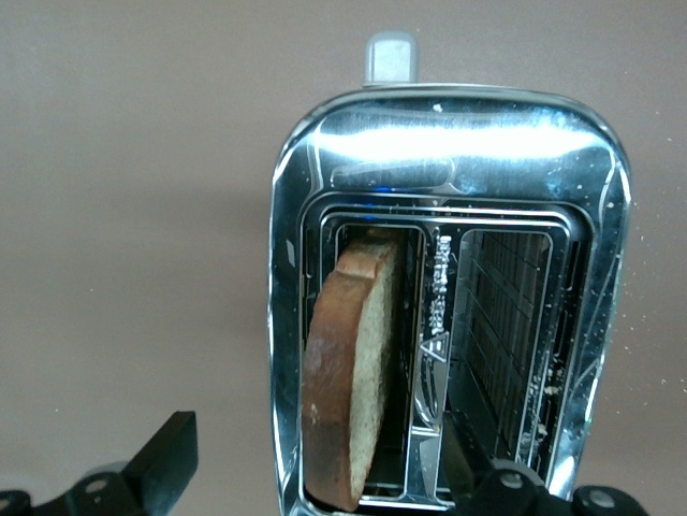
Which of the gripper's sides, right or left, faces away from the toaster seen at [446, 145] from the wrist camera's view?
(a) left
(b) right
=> (a) left
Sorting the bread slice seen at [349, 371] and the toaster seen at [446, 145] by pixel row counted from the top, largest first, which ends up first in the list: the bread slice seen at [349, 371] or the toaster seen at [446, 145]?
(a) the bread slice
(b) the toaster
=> (a) the bread slice
